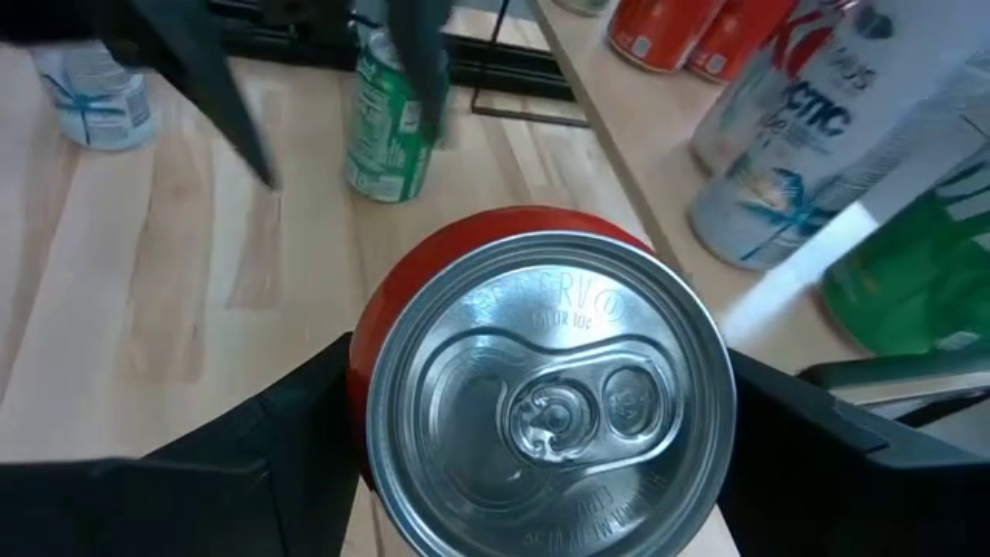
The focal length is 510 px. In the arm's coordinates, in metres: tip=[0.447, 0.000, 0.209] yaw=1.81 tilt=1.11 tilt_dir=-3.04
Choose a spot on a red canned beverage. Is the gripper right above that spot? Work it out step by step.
Red canned beverage: pixel (542, 389)
Going straight down, the gripper lands at: (541, 357)
Gap right in the image ~ -0.009 m
Gap up in the image ~ -0.021 m
Image right, in the arm's axes = (cos(yaw), sin(yaw)) = (cos(1.81), sin(1.81)) = (-0.237, 0.972)
Image up, in the arm's axes = (-sin(yaw), cos(yaw)) = (-0.972, -0.237)
Move = gap right * image right + gap up * image up = -0.009 * (-0.237, 0.972) + (-0.021) * (-0.972, -0.237) = (0.023, -0.004) m
Goal = tip + move = (0.447, 0.000) + (0.023, -0.004) = (0.470, -0.004) m
Length of the move = sqrt(0.023**2 + (-0.004)**2) = 0.023 m
Lined up (within 0.02 m)? 0.023 >= 0.02, so no
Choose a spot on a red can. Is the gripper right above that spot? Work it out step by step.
Red can: pixel (658, 28)
Going straight down, the gripper lands at: (541, 357)
Gap right in the image ~ 0.113 m
Gap up in the image ~ 0.298 m
Image right, in the arm's axes = (cos(yaw), sin(yaw)) = (cos(1.81), sin(1.81)) = (-0.237, 0.972)
Image up, in the arm's axes = (-sin(yaw), cos(yaw)) = (-0.972, -0.237)
Move = gap right * image right + gap up * image up = 0.113 * (-0.237, 0.972) + 0.298 * (-0.972, -0.237) = (-0.316, 0.039) m
Goal = tip + move = (0.447, 0.000) + (-0.316, 0.039) = (0.131, 0.039) m
Length of the move = sqrt((-0.316)**2 + 0.039**2) = 0.318 m
Lined up (within 0.02 m)? 0.318 >= 0.02, so no
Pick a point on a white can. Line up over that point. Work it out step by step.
White can: pixel (98, 93)
Going straight down, the gripper lands at: (541, 357)
Gap right in the image ~ -0.240 m
Gap up in the image ~ 0.242 m
Image right, in the arm's axes = (cos(yaw), sin(yaw)) = (cos(1.81), sin(1.81)) = (-0.237, 0.972)
Image up, in the arm's axes = (-sin(yaw), cos(yaw)) = (-0.972, -0.237)
Move = gap right * image right + gap up * image up = -0.240 * (-0.237, 0.972) + 0.242 * (-0.972, -0.237) = (-0.178, -0.291) m
Goal = tip + move = (0.447, 0.000) + (-0.178, -0.291) = (0.269, -0.291) m
Length of the move = sqrt((-0.178)**2 + (-0.291)**2) = 0.341 m
Lined up to begin with (within 0.02 m)? 0.341 >= 0.02, so no
